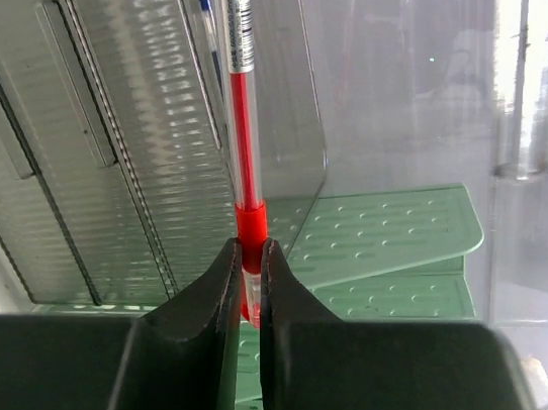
front-most of the spot at pixel <87, 134>, the spot at pixel <34, 310>: The spot at pixel <87, 134>
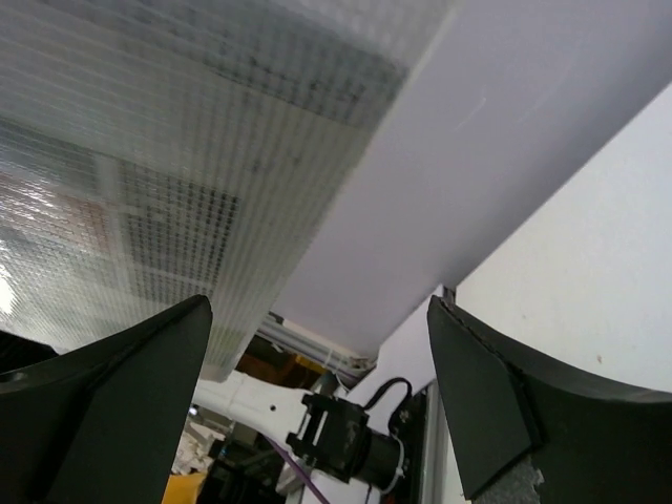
front-most of the spot at pixel <242, 377>, the spot at pixel <132, 401>: The spot at pixel <132, 401>
